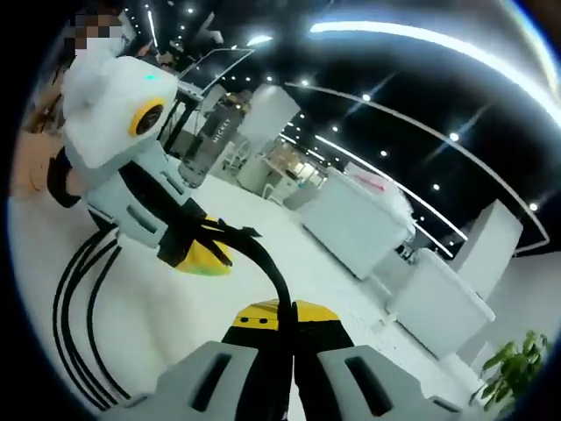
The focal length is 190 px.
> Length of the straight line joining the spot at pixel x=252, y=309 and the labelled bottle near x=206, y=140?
13.2 inches
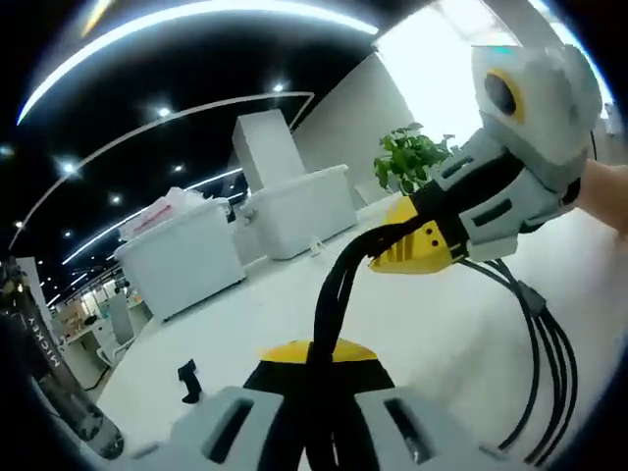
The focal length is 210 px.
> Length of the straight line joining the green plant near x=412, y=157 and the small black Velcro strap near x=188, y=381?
36.3 inches
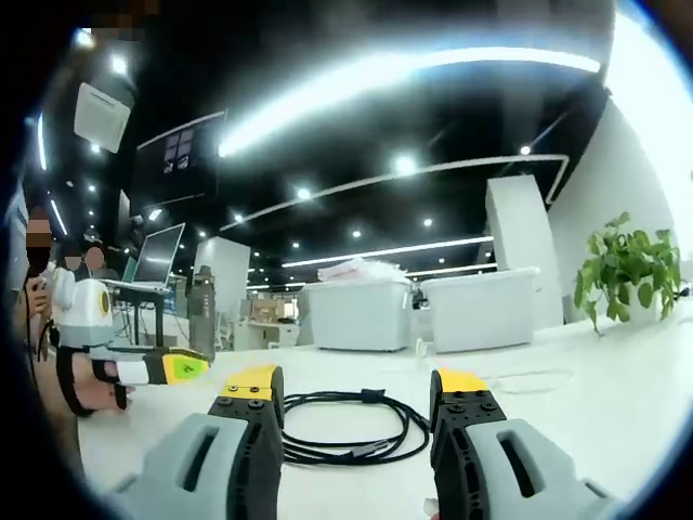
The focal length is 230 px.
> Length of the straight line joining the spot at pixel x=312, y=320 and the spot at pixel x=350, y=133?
99.9 inches
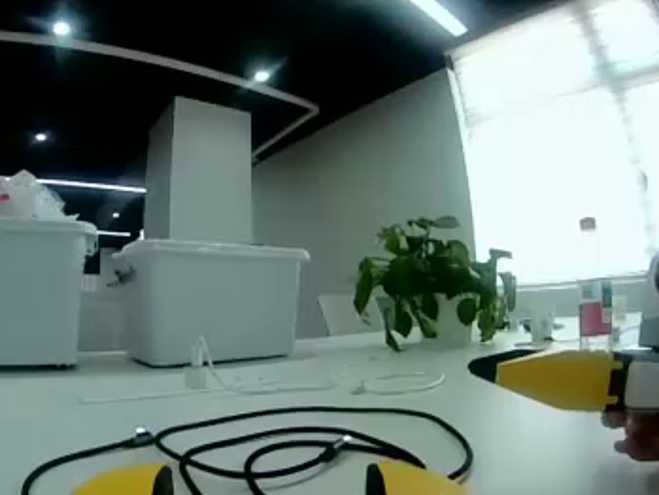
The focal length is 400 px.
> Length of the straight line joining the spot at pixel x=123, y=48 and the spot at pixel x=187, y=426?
119.9 inches
